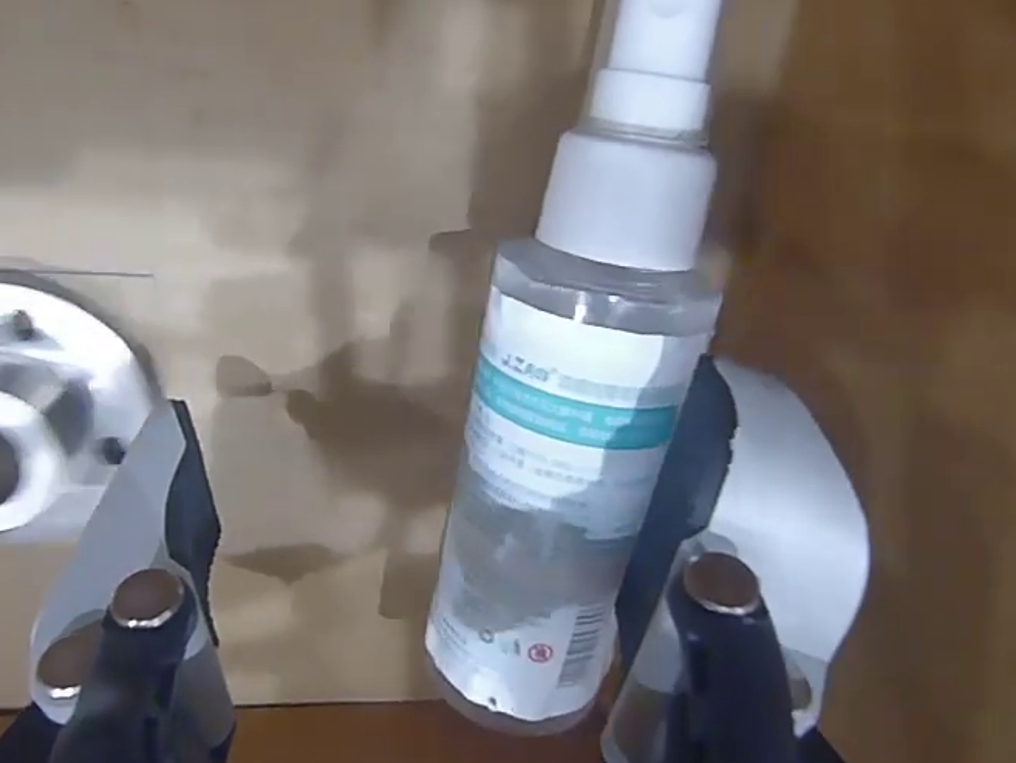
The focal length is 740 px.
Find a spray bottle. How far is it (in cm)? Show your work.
Location: (605, 311)
Endpoints: (489, 301), (695, 364)
Span in pixels = sqrt((695 - 489)^2 + (364 - 301)^2) = 215 px
Physical span: about 3.3 cm
Distance = focal length * physical span / span in pixels = 740 * 3.3 / 215 = 11.4 cm
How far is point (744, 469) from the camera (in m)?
0.098
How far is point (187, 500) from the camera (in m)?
0.110
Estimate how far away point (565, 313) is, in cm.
11.0
